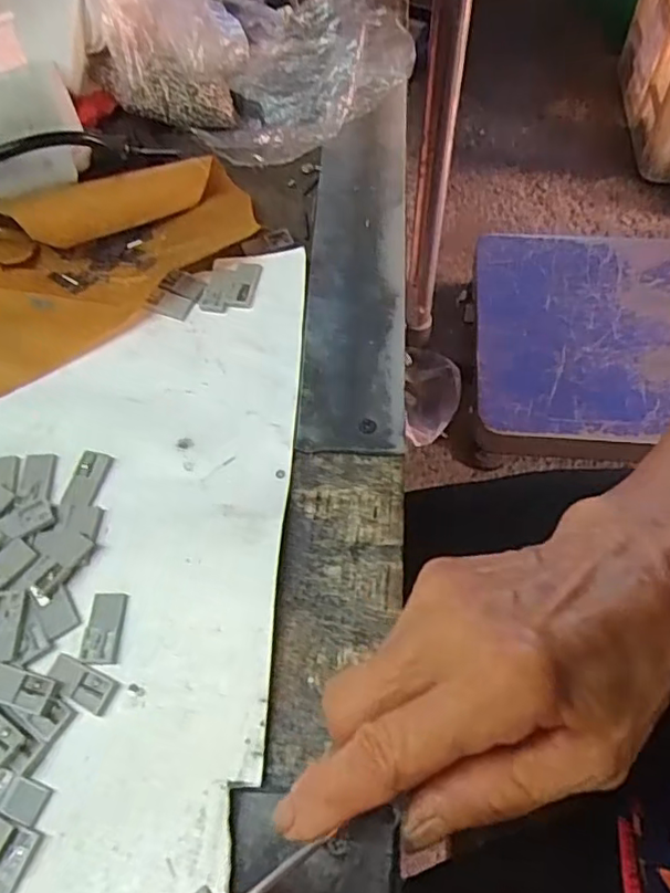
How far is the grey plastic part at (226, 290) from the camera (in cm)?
36.6
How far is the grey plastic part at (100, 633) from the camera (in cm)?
26.5
